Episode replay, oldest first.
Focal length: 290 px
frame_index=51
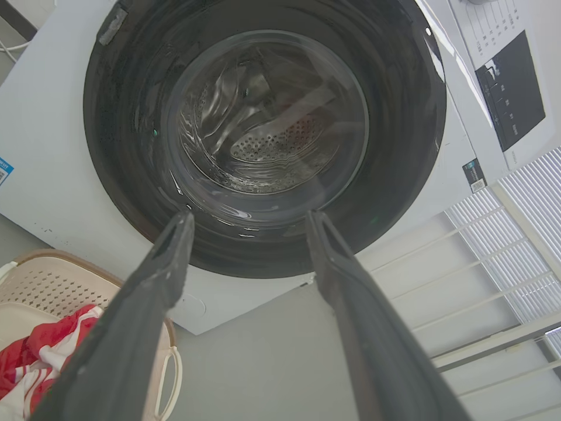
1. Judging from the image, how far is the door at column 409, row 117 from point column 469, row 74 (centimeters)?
11.4
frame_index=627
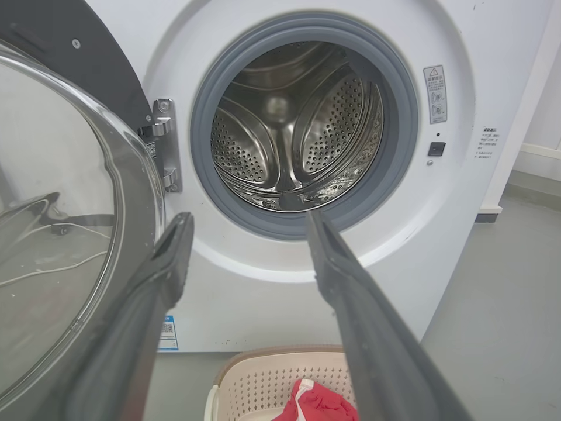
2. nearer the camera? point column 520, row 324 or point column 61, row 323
point column 61, row 323
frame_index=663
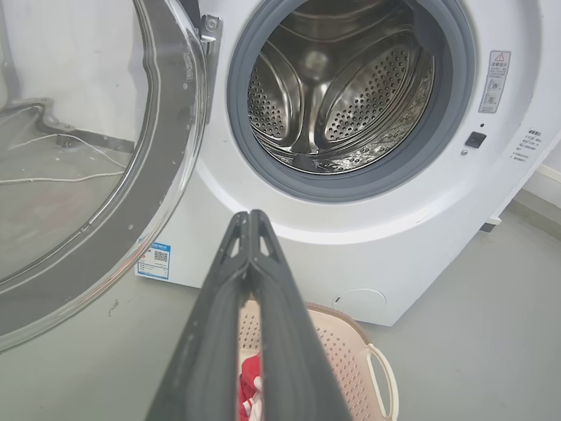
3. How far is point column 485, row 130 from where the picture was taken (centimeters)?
43.7
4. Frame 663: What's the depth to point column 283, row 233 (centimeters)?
53.9
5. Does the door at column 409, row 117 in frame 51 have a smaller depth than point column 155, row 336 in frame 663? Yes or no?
Yes
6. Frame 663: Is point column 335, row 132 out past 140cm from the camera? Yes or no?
No
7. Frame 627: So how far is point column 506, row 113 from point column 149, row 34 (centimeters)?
49.9
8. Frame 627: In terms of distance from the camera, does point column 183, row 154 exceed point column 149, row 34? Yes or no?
Yes
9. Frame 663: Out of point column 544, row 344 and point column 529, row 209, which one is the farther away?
point column 529, row 209
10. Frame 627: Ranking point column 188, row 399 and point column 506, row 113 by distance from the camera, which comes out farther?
point column 188, row 399
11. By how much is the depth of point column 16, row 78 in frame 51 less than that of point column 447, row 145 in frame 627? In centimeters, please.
11.0
